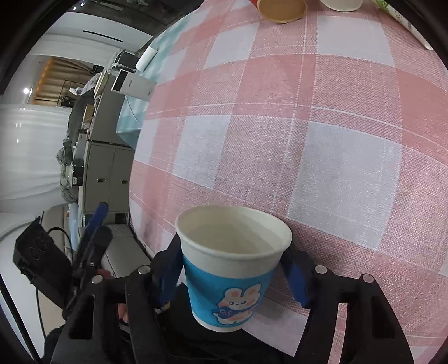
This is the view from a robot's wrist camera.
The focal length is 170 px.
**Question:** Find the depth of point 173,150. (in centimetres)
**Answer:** 21.4 centimetres

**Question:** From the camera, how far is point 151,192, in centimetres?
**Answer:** 24.5 centimetres

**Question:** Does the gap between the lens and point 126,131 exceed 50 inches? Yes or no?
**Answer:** no

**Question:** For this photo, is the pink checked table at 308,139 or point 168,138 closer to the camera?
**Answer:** the pink checked table at 308,139

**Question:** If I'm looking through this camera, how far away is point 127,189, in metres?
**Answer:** 1.037 metres

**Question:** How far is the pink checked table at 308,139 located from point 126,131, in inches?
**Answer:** 29.5 inches

